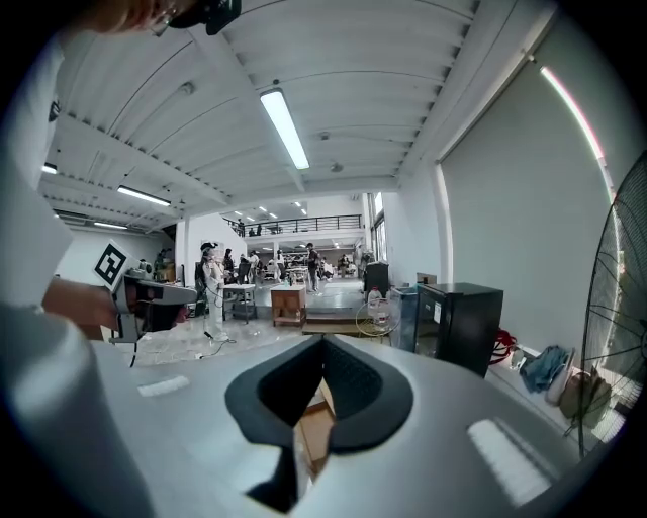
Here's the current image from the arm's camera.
Query: Depth to the point at column 317, row 212, please. I need it in metres. A rough figure will do.
Result: Approximately 5.0 meters
Query: Which one is deeper in the image, the point at column 324, row 120 or the point at column 411, row 188?
Result: The point at column 411, row 188
Query: I need to know which of the point at column 320, row 341 and the point at column 352, row 192 is farther from the camera.
Result: The point at column 352, row 192
Query: camera to the point at column 399, row 182 distance pls
I need it in metres. A rough figure will do.
Result: Approximately 2.6 meters
Query: depth of the point at column 447, row 173
I need it in metres. A rough figure will do.
Result: Approximately 1.5 meters
Query: distance from the point at column 399, row 182 to the point at column 447, row 173 (metres)? A rough figure will do.
Result: Approximately 1.2 meters
Query: Tell me the distance between the point at column 320, row 341 and the point at column 324, row 120. I need it in metres. A rough figure will do.
Result: Approximately 2.2 meters
